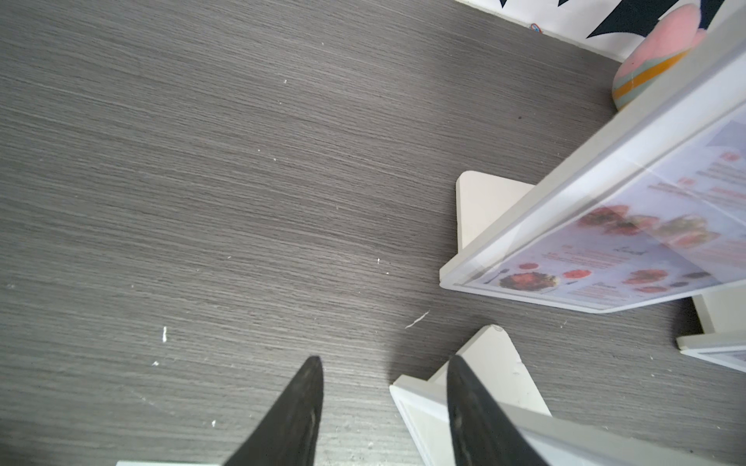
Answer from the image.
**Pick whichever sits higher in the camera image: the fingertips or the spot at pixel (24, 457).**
The fingertips are higher in the camera image.

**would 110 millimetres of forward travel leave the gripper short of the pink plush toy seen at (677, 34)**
yes

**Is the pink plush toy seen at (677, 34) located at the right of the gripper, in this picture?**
yes

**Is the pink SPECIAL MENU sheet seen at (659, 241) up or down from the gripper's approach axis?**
It's up in the gripper's frame.

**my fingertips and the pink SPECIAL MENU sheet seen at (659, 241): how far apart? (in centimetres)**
Close to 15.1 centimetres.

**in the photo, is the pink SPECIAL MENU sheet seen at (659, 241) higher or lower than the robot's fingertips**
The pink SPECIAL MENU sheet seen at (659, 241) is higher in the photo.

